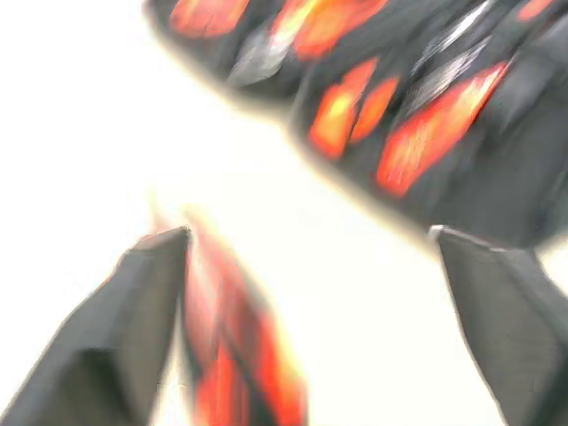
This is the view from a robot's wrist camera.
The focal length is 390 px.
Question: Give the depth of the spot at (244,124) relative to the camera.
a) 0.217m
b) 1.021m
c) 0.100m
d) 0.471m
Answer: a) 0.217m

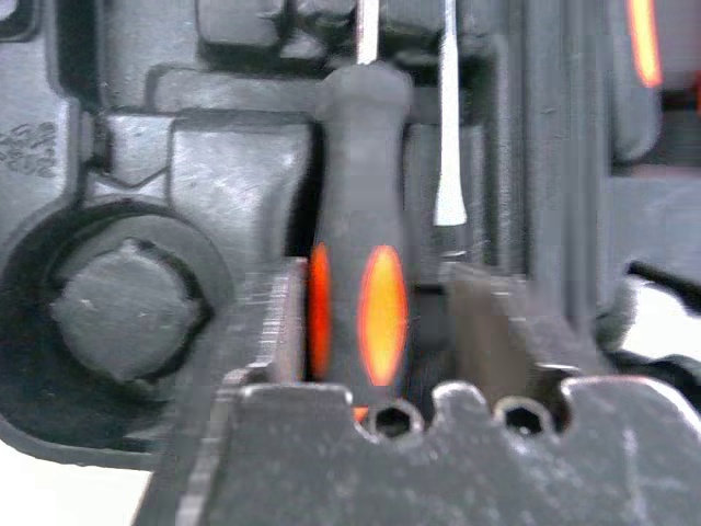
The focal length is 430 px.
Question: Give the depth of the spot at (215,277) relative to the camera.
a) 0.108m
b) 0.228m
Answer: a) 0.108m

